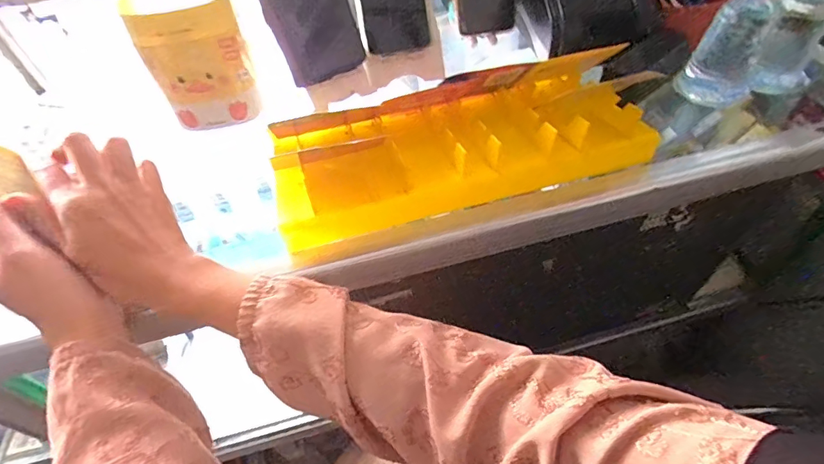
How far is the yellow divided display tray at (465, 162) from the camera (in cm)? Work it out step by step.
Opposite edges: (275, 202), (640, 111)
True size ~ 35.0 cm
Apparent size = sqrt((640 - 275)**2 + (202 - 111)**2) = 376 px
Focal length ~ 450 px
Distance = focal length * true size / apparent size = 450 * 35.0 / 376 = 41.9 cm
